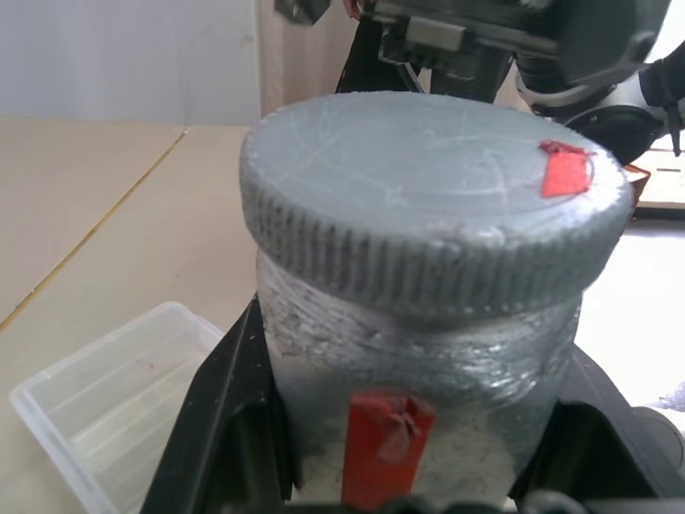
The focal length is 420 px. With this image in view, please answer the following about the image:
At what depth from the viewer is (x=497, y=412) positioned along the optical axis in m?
0.06

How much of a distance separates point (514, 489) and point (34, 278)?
38.8 centimetres

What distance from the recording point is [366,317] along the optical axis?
0.05 m

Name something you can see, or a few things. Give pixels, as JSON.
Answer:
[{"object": "foil-wrapped jar", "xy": [419, 375]}, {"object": "ribbed grey lid", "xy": [434, 210]}]

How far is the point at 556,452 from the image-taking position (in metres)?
0.06

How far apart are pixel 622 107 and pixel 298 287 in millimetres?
300

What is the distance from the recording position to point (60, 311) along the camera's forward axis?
30.5 centimetres

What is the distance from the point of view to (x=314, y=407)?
0.194ft

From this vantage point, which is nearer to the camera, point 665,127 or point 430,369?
point 430,369

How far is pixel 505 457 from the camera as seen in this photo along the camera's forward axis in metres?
0.06

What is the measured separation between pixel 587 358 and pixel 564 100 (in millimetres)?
252

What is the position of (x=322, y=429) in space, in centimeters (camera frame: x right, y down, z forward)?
(-0.3, 2.5, 6.0)

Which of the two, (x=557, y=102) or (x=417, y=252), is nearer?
(x=417, y=252)

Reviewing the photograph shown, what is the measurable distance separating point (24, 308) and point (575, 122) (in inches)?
16.20

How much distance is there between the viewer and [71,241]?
380 mm

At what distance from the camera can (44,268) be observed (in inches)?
13.68

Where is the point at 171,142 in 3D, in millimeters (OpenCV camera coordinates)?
(-240, -161, 585)

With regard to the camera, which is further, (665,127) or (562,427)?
(665,127)
